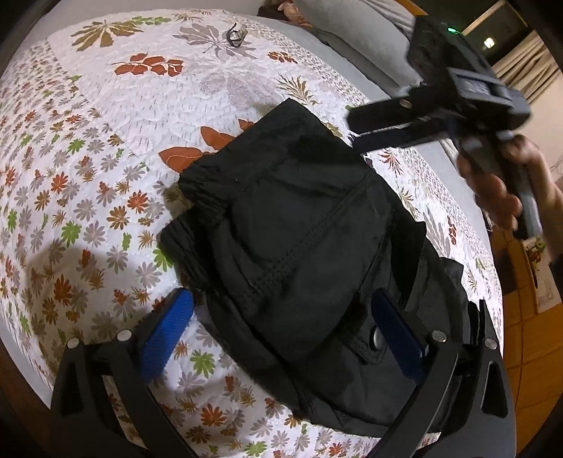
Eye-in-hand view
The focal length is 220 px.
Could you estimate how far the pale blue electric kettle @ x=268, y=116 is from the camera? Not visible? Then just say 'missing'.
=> missing
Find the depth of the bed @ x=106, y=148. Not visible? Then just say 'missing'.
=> 10.0 cm
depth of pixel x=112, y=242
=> 8.8 cm
